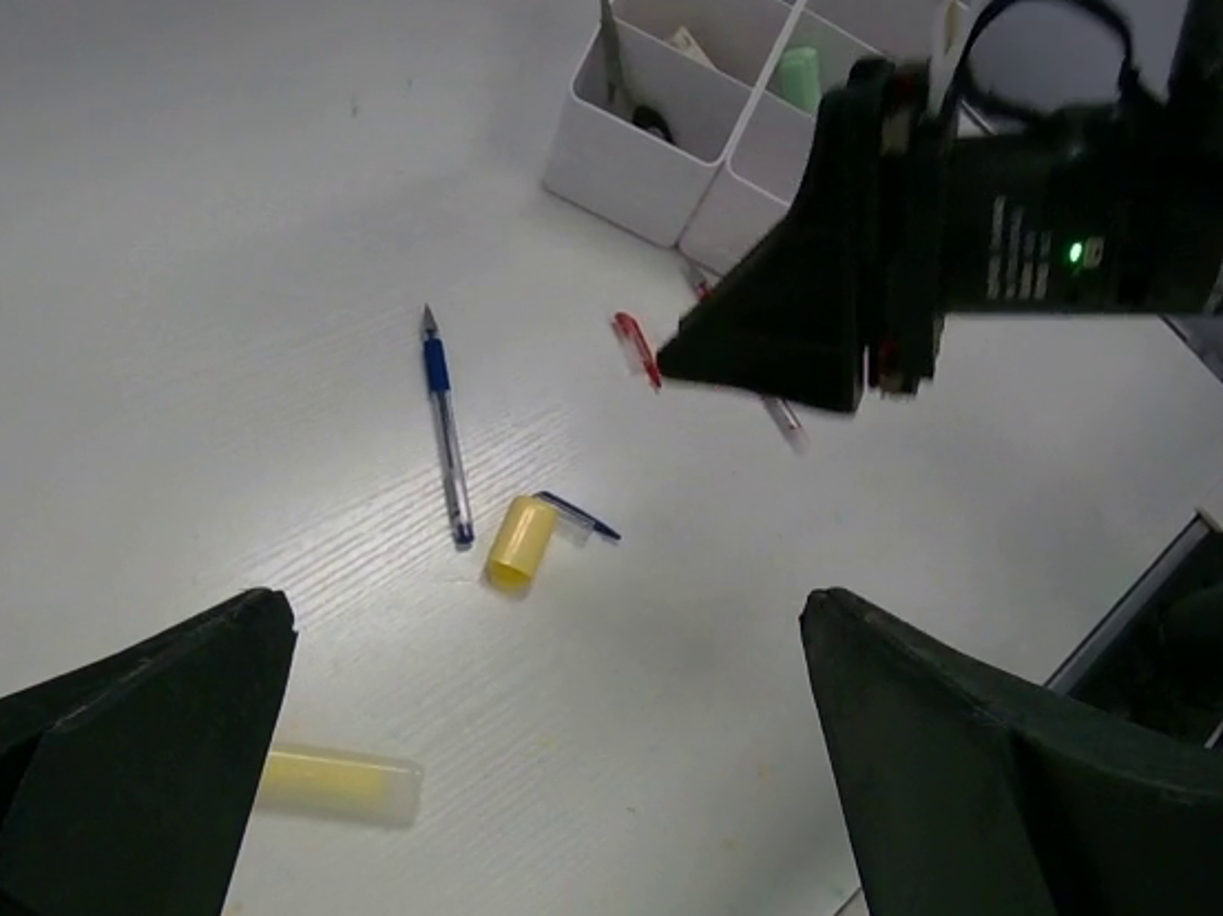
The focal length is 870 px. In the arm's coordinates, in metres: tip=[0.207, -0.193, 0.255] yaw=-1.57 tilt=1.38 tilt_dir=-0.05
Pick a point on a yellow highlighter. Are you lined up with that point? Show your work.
Yellow highlighter: pixel (359, 786)
Going straight down, the gripper lands at: (412, 814)
Gap right in the image ≈ -0.023 m
Gap up in the image ≈ 0.009 m
Image right, in the arm's axes = (cos(yaw), sin(yaw)) = (cos(-1.57), sin(-1.57)) = (0.001, -1.000)
Image up, in the arm's axes = (-sin(yaw), cos(yaw)) = (1.000, 0.001)
Move = gap right * image right + gap up * image up = -0.023 * (0.001, -1.000) + 0.009 * (1.000, 0.001) = (0.009, 0.023) m
Goal = tip + move = (0.207, -0.193) + (0.009, 0.023) = (0.216, -0.170) m
Distance to move = sqrt(0.009^2 + 0.023^2) = 0.025 m
Lined up (within 0.02 m)? 0.025 >= 0.02, so no
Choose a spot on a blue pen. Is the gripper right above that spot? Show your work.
Blue pen: pixel (436, 377)
Going straight down, the gripper lands at: (412, 814)
Gap right in the image ≈ -0.007 m (measured in the arm's xy plane; from this camera angle, the point appears right of the landing spot)
Gap up in the image ≈ 0.212 m
Image right, in the arm's axes = (cos(yaw), sin(yaw)) = (cos(-1.57), sin(-1.57)) = (0.001, -1.000)
Image up, in the arm's axes = (-sin(yaw), cos(yaw)) = (1.000, 0.001)
Move = gap right * image right + gap up * image up = -0.007 * (0.001, -1.000) + 0.212 * (1.000, 0.001) = (0.212, 0.007) m
Goal = tip + move = (0.207, -0.193) + (0.212, 0.007) = (0.419, -0.186) m
Distance to move = sqrt(0.212^2 + 0.007^2) = 0.212 m
Lined up (within 0.02 m)? 0.212 >= 0.02, so no
